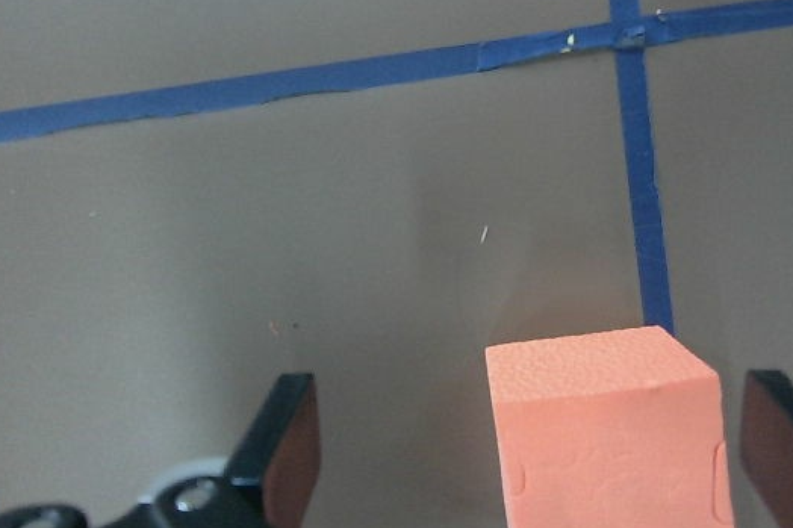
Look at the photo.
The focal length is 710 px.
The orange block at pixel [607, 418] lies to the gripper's right.
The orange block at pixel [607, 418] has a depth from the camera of seven inches.
